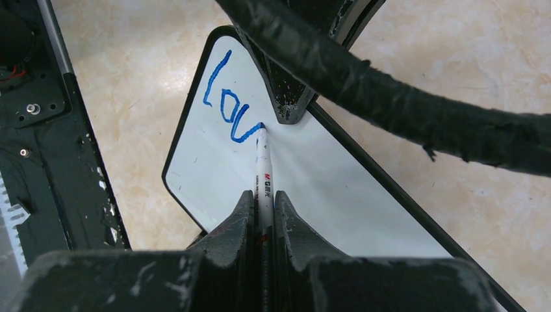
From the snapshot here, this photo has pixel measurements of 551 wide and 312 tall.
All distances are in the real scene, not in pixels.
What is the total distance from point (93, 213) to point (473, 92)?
0.475 m

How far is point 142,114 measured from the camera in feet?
1.112

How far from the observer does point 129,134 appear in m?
0.338

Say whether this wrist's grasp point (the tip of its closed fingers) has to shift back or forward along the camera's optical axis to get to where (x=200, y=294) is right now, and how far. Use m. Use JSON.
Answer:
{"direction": "back", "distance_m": 0.117}

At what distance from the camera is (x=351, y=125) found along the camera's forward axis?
331 mm

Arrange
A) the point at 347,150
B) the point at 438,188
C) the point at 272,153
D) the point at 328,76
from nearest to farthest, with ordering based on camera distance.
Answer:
the point at 328,76
the point at 347,150
the point at 272,153
the point at 438,188

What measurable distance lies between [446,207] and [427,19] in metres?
0.225

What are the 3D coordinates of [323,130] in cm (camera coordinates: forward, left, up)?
(15.9, -2.7, 1.5)

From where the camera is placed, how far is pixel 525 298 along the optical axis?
12.40 inches

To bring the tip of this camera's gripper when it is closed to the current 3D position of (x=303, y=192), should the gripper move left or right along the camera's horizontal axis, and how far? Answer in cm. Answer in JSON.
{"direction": "right", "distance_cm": 2.3}

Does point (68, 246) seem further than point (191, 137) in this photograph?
Yes

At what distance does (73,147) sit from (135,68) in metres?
0.122

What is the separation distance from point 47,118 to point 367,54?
39.3 cm

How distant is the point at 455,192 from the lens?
32.4 centimetres

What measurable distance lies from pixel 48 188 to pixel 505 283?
0.543 metres

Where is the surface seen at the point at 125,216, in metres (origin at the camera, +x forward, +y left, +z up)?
(0.333, 0.180, -0.070)

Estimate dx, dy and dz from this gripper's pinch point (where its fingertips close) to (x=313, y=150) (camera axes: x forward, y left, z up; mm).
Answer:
(22, -27, 25)

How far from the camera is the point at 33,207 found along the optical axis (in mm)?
330

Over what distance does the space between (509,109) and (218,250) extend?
0.395 m

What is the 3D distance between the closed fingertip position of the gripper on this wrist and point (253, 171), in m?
0.066

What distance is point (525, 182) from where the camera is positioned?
32.2 centimetres

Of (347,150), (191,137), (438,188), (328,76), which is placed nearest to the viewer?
(328,76)

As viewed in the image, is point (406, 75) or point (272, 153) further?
point (406, 75)

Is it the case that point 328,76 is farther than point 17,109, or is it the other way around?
point 17,109

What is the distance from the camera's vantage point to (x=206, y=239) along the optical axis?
0.082m

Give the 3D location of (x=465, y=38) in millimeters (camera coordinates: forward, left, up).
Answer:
(333, -228, 144)

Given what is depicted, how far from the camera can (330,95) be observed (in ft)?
0.208
